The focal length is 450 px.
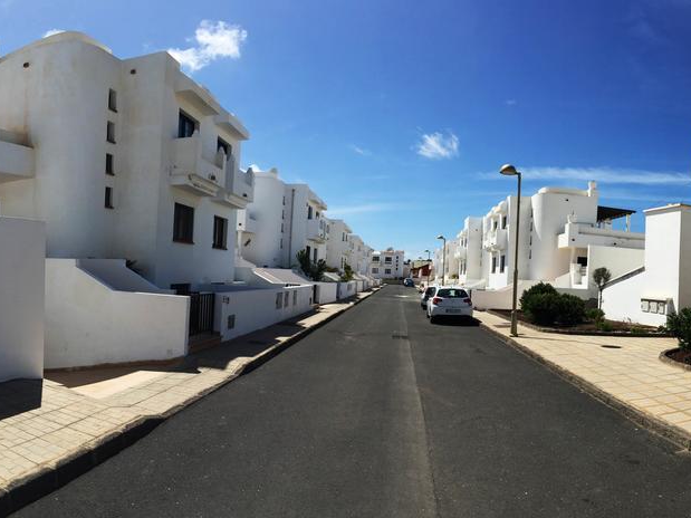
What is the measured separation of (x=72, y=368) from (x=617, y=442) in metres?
10.4

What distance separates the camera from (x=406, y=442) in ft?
17.2

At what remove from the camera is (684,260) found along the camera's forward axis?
52.3 ft

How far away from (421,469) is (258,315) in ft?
36.3

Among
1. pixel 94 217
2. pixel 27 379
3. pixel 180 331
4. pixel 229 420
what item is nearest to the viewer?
pixel 229 420

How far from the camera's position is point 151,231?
49.6ft

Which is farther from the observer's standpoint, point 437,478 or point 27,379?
point 27,379

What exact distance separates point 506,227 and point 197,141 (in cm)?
2860

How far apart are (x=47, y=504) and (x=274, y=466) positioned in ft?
6.09

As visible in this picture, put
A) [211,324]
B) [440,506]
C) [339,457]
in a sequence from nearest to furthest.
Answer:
1. [440,506]
2. [339,457]
3. [211,324]

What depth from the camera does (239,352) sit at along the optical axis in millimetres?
10819

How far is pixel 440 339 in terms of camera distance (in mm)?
14408

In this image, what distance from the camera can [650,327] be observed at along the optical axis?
16778mm

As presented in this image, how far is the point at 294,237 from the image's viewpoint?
41633 millimetres

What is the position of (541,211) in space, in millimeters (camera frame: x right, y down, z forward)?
(14521, -3459, 32081)

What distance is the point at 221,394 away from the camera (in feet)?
24.4

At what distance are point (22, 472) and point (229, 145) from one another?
706 inches

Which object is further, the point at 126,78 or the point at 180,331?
the point at 126,78

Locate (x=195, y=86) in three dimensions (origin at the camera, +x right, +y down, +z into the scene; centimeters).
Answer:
(-519, -607, 1640)

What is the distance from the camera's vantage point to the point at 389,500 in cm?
381

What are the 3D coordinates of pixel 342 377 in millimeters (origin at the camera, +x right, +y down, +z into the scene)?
(-30, 2290, 8694)

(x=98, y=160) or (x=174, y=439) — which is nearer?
(x=174, y=439)

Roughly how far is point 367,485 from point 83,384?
20.1 ft
